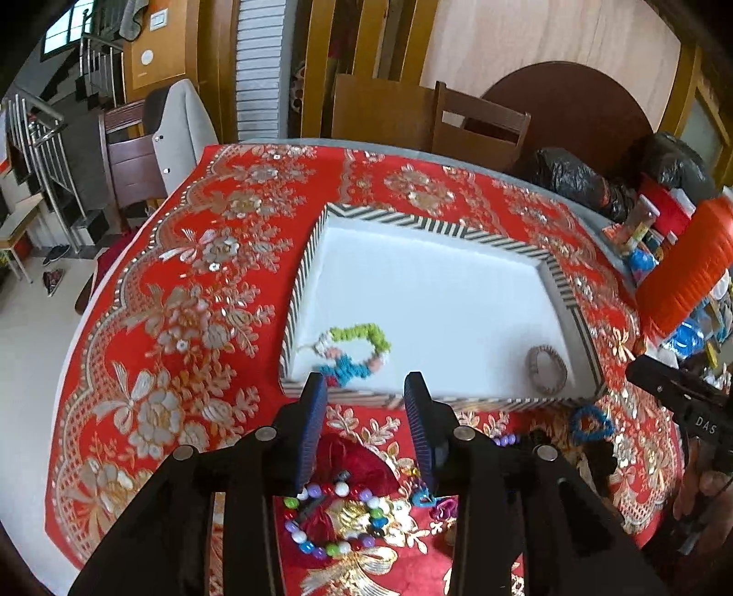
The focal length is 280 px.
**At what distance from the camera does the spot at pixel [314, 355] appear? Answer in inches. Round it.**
9

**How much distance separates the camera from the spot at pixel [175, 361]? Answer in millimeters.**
214

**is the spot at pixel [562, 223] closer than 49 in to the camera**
yes

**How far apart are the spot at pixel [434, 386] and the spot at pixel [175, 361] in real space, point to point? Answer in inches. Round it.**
9

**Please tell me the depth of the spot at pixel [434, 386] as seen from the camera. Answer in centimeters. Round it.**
24

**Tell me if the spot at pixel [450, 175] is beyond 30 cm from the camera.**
yes

